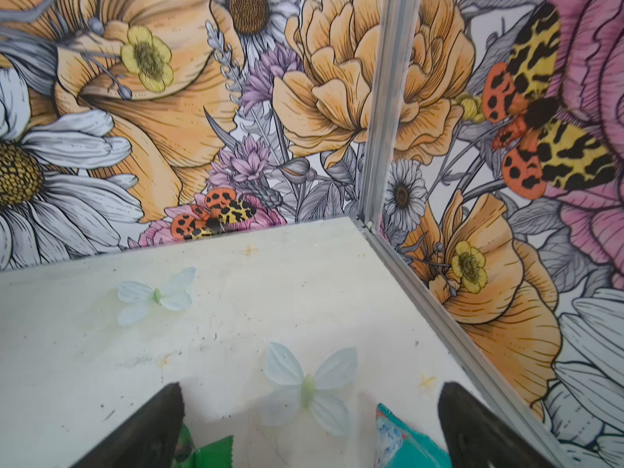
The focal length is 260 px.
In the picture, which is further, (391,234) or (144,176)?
(391,234)

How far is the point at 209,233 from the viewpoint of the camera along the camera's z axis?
19.44 inches

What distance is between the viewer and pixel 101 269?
394 mm

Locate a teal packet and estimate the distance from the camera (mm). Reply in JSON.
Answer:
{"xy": [415, 450], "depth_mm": 186}

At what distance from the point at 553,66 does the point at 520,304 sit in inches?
8.65

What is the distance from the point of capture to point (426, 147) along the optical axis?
0.398 m

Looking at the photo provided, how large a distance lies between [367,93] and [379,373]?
40.5cm

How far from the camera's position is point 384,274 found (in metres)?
0.394

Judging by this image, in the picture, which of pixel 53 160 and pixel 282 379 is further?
pixel 53 160

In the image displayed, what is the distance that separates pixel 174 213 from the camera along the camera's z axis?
17.87 inches

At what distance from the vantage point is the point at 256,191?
1.586ft

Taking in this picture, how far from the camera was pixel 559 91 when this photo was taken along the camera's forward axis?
0.228m

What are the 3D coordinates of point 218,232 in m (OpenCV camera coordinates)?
(-0.177, -0.002, 0.498)

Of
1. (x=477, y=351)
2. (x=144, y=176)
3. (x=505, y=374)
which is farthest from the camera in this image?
(x=144, y=176)

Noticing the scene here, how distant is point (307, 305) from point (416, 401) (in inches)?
6.12

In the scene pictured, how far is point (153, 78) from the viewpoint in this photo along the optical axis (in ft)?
1.176

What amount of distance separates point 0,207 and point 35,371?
250 mm

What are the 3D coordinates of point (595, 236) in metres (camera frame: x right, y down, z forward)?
(0.236, 0.002, 0.219)
